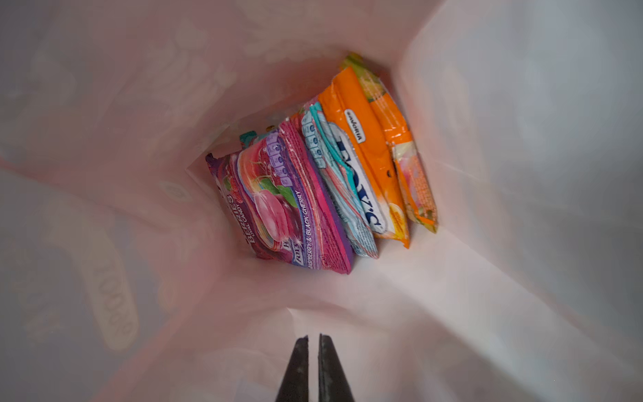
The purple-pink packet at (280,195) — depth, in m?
Along the camera's viewing axis, the purple-pink packet at (280,195) is 0.198 m out.
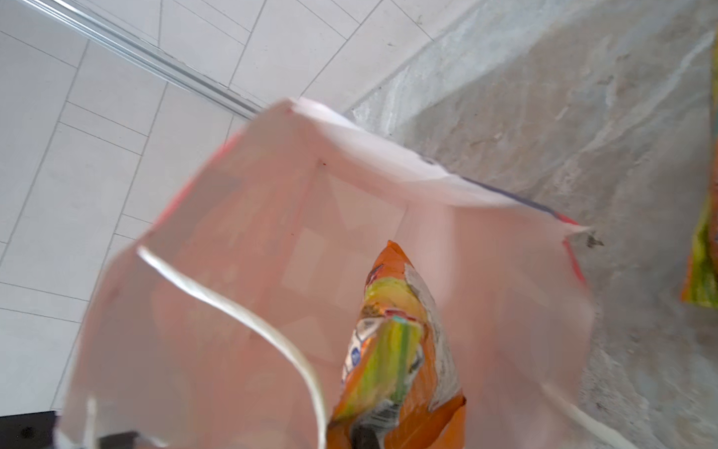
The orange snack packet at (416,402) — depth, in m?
Along the camera's viewing axis, the orange snack packet at (416,402) is 0.092 m out.
